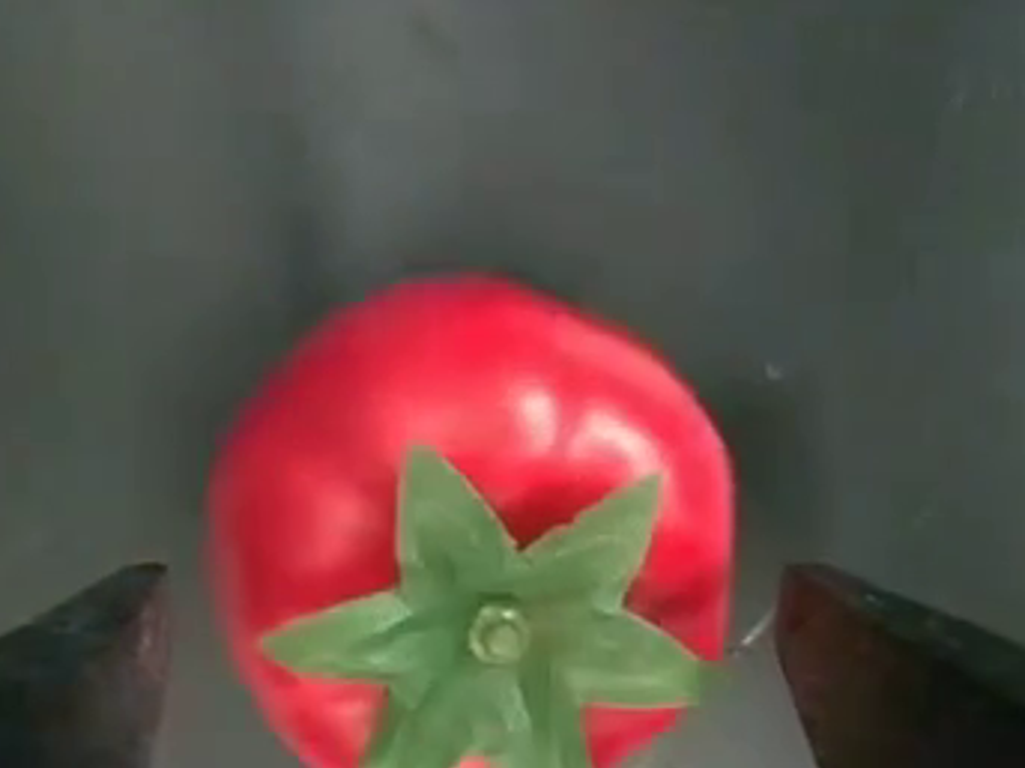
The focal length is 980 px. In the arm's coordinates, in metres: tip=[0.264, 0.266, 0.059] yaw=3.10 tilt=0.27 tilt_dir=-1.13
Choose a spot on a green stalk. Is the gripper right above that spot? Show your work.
Green stalk: pixel (473, 530)
Going straight down, the gripper lands at: (502, 623)
Gap right in the picture: about -0.002 m
Gap up in the picture: about 0.012 m
Picture right, in the arm's axes = (cos(yaw), sin(yaw)) = (cos(3.10), sin(3.10)) = (-0.999, 0.042)
Picture up, in the arm's axes = (-sin(yaw), cos(yaw)) = (-0.042, -0.999)
Move = gap right * picture right + gap up * picture up = -0.002 * (-0.999, 0.042) + 0.012 * (-0.042, -0.999) = (0.001, -0.012) m
New position = tip + move = (0.264, 0.266) + (0.001, -0.012) = (0.265, 0.254) m
Length of the move = sqrt(0.001^2 + (-0.012)^2) = 0.012 m
Lined up (within 0.02 m)? 0.012 < 0.02, so yes
